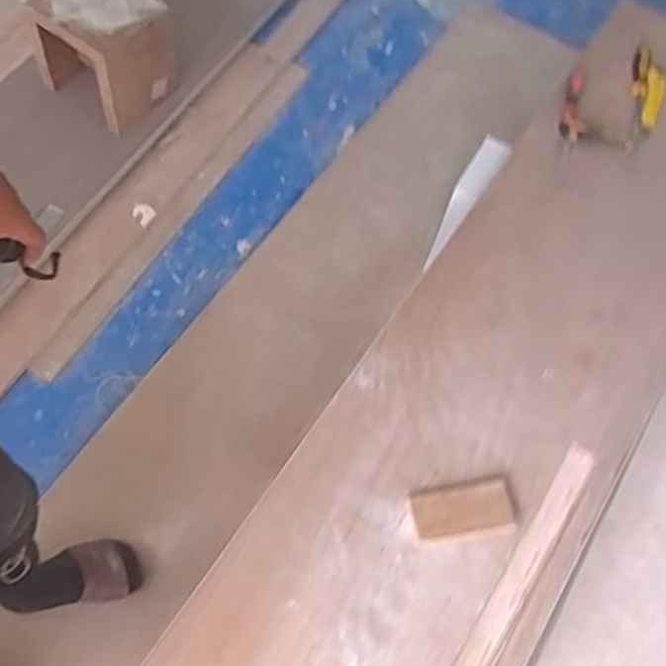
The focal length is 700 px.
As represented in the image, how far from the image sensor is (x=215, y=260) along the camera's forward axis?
1.552 metres

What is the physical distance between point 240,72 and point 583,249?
3.323ft

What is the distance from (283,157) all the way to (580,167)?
69.0 cm

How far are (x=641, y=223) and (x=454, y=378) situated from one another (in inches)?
18.17

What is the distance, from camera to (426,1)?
1999mm

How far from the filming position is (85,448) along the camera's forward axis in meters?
1.272

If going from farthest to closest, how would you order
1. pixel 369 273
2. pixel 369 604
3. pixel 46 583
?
pixel 369 273, pixel 46 583, pixel 369 604

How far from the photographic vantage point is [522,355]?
1097 mm

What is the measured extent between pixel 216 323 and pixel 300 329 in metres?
0.177

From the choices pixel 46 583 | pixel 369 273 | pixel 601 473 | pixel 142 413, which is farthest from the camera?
pixel 369 273

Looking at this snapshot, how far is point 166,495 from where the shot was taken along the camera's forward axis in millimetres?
1223

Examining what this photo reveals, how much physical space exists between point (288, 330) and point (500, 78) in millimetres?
877

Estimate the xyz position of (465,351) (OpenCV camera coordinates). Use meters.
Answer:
(0.204, 0.031, 1.093)

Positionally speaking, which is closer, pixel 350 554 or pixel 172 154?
pixel 350 554

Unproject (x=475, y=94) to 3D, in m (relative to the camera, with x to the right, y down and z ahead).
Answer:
(0.346, -0.581, 1.780)

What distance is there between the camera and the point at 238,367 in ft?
4.559

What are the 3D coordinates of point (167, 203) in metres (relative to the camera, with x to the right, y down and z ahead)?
(-0.380, -0.294, 1.597)

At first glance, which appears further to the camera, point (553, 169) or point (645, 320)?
point (553, 169)

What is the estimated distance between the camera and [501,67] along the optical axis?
72.13 inches

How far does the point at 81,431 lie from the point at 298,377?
1.423 ft

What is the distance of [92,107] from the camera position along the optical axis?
5.418 ft

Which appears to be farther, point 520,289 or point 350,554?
point 520,289

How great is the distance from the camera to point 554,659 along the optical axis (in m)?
1.192
